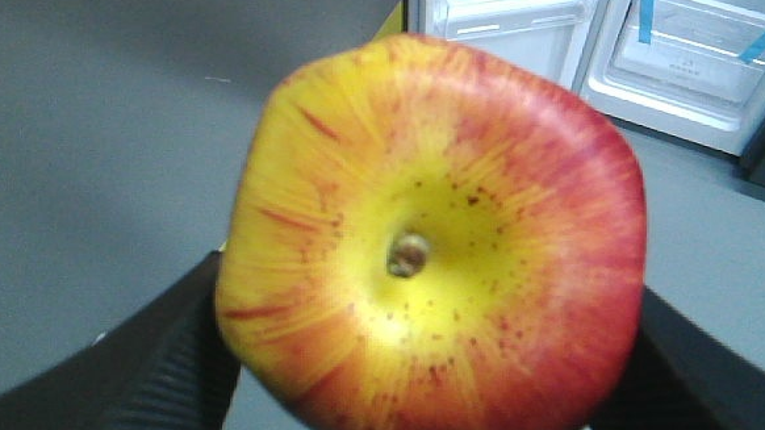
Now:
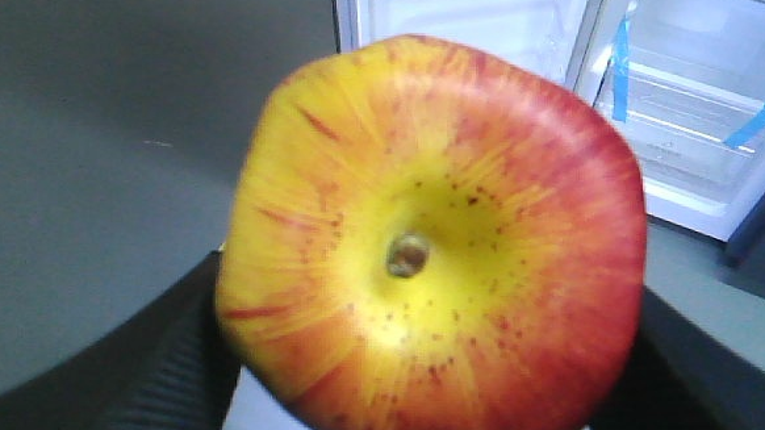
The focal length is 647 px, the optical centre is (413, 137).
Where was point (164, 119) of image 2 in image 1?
[222, 56]
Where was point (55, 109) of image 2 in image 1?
[121, 48]
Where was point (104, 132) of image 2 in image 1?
[167, 67]
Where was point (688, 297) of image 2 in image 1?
[705, 203]
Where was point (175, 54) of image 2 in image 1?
[227, 1]
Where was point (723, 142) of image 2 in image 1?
[739, 57]
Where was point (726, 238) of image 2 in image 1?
[739, 153]
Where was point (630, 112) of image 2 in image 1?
[654, 32]
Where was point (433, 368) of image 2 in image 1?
moved
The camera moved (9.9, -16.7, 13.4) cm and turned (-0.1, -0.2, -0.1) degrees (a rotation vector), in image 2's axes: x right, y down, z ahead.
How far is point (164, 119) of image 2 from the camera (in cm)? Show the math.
In image 1: (222, 56)
Lens distortion: small
Corrected for the turn = (222, 56) rotated by (0.1, 0.2, 0.1) degrees = (225, 55)
Parallax in y = 55 - 119 = -64 px
Pixels from centre = 55 - 137 = -82 px
Depth = (focal length * move down - pixels from centre * move ahead) / parallax = (647 * (-16.7) - (-82) * 13.4) / (-64) = (-10804.9 - (-1098.8)) / (-64) = -9706.1 / (-64) = 151.7 cm
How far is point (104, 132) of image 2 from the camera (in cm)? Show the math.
In image 1: (167, 67)
Lens distortion: small
Corrected for the turn = (167, 67) rotated by (0.1, 0.2, 0.1) degrees = (170, 66)
Parallax in x = 170 - 104 = 66 px
Pixels from centre = 170 - 413 = -243 px
Depth = (focal length * move right - pixels from centre * move ahead) / parallax = (647 * 9.9 - (-243) * 13.4) / 66 = (6405.3 - (-3256.2)) / 66 = 9661.5 / 66 = 146.4 cm
